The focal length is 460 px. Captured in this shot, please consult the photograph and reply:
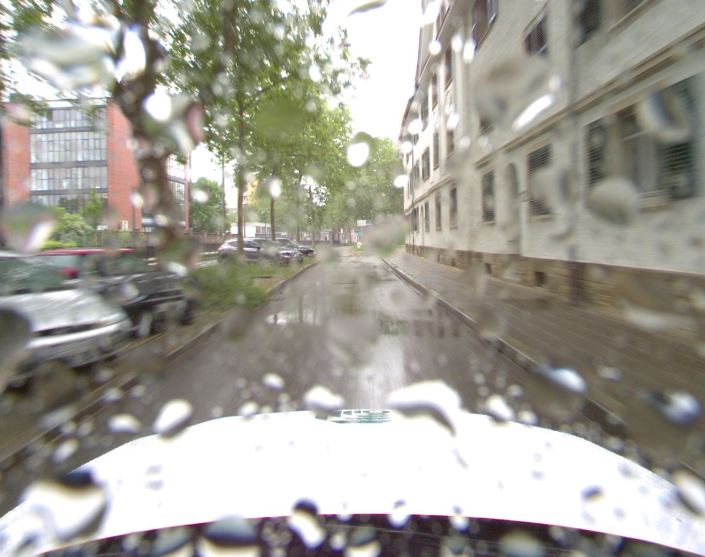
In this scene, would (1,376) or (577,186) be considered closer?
(1,376)

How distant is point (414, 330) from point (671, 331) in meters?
3.68

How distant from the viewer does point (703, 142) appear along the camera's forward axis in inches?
223

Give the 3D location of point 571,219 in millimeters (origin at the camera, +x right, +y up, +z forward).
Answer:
(4255, 1144, 8819)

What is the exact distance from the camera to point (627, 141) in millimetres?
7450

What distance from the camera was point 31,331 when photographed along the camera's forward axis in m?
4.57

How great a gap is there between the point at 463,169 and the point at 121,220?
46.9 meters

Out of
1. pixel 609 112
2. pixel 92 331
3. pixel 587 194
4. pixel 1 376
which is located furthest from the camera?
pixel 587 194

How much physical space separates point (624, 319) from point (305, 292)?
909 centimetres

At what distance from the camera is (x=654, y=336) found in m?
6.07

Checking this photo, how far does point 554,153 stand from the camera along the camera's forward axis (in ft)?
31.9

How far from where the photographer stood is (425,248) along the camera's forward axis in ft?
88.8

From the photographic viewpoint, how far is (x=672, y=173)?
609 cm

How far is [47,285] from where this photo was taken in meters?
4.64

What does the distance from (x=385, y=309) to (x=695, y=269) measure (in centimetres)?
575

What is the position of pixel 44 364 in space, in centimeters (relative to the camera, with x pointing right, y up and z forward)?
(-303, -82, 454)

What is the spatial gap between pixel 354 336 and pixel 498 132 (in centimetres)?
889

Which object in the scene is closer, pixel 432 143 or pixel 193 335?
pixel 193 335

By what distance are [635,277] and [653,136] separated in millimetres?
2157

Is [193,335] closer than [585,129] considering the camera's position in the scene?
Yes

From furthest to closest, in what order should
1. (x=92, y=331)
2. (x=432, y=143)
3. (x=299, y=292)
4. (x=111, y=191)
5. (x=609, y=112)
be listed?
(x=111, y=191) > (x=432, y=143) > (x=299, y=292) > (x=609, y=112) > (x=92, y=331)

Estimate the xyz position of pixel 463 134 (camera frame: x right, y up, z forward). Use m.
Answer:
(4.18, 5.33, 16.64)

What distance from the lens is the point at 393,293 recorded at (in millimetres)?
12602
